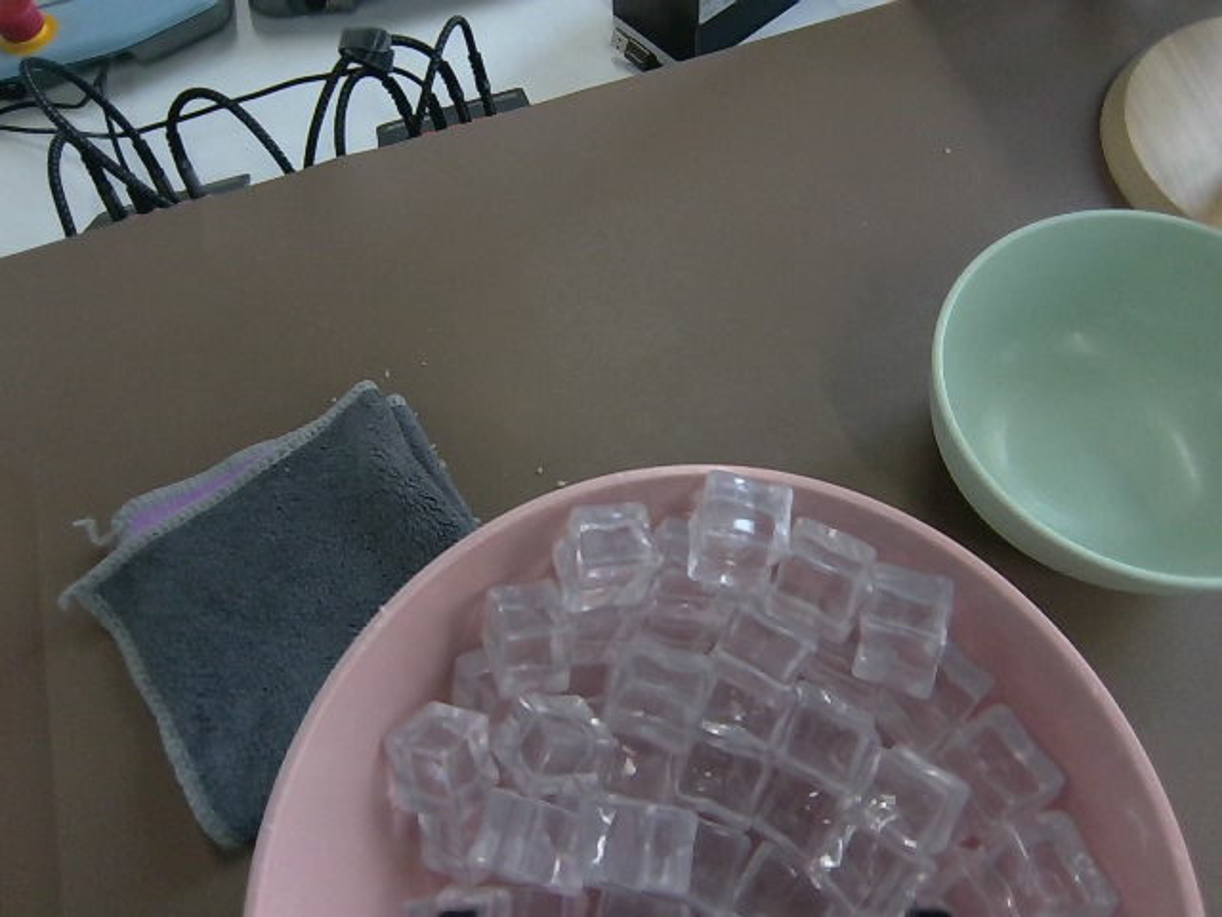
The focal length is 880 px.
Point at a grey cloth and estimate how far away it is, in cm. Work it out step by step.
Position in the image: (243, 574)
Endpoints: (145, 699), (462, 501)
Size in pixels = sqrt((462 - 145)^2 + (699 - 501)^2) = 374 px
Physical size: about 12.6 cm
Distance from the camera = focal length * physical size / size in pixels = 880 * 12.6 / 374 = 29.6 cm
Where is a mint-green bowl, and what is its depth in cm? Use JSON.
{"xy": [1075, 396], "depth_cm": 32.1}
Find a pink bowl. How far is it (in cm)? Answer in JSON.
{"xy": [333, 854], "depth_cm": 21.7}
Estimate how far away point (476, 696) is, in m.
0.243
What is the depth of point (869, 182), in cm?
38.6
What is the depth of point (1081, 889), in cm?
20.2
